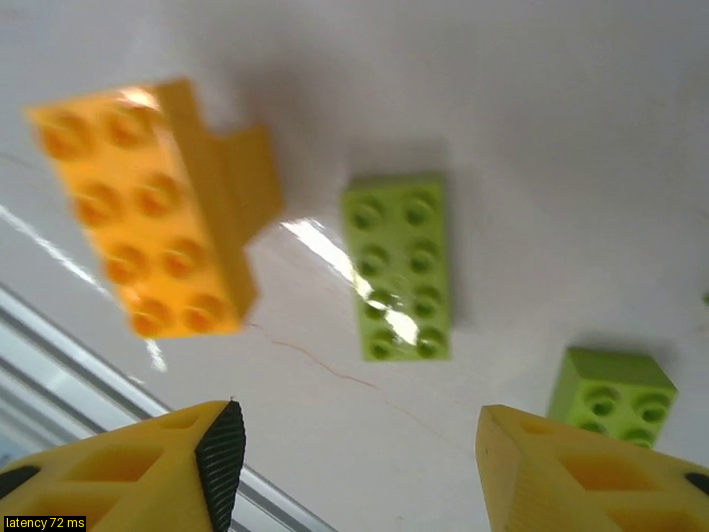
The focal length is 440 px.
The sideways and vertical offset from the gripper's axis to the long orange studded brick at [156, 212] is 4.8 centimeters to the left and 3.8 centimeters up.
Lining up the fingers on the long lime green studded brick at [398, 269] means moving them 1.3 centimeters to the right and 0.8 centimeters up.
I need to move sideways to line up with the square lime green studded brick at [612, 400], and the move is 8.8 centimeters to the right.
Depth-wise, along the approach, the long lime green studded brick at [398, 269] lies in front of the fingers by 5.7 centimeters.
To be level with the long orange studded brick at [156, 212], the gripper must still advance 2.8 centimeters.
